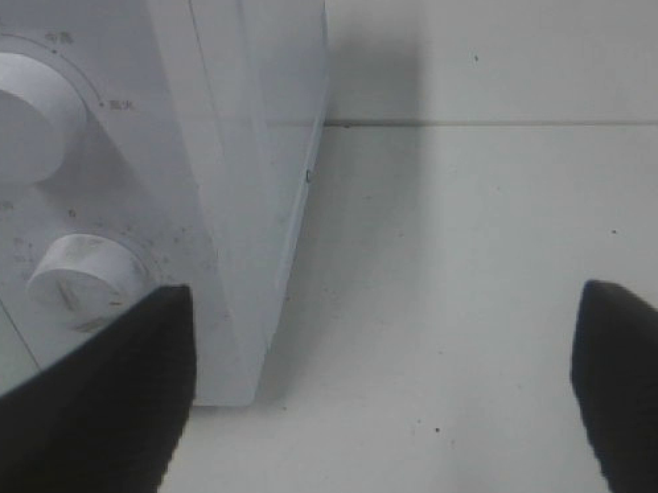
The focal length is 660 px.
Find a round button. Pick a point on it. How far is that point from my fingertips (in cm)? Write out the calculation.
Where the fingertips would meet: pixel (383, 331), depth ~ 12.0 cm
Round button: pixel (23, 115), depth ~ 18.9 cm
Ahead = object depth - fingertip depth = 18.9 - 12.0 = 6.9 cm
Right of the fingertips ~ -10.2 cm
Down from the fingertips ~ -4.4 cm
Straight-line distance = sqrt(ahead**2 + right**2 + down**2) = sqrt(6.9**2 + (-10.2)**2 + (-4.4)**2) = 13.1 cm
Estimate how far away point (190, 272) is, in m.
0.251
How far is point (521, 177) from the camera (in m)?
0.469
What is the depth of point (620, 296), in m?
0.110
